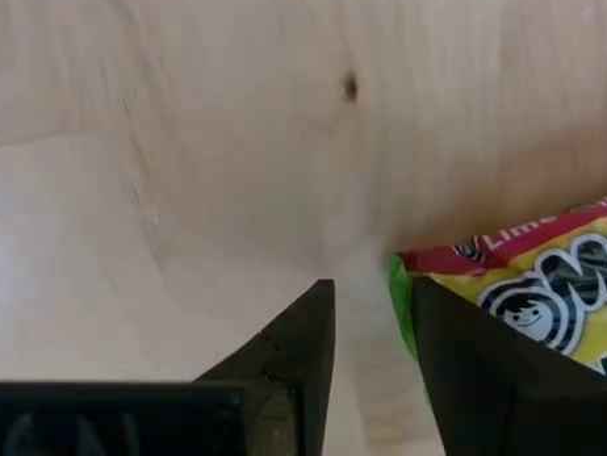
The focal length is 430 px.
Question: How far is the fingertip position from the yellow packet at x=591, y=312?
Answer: 51 mm

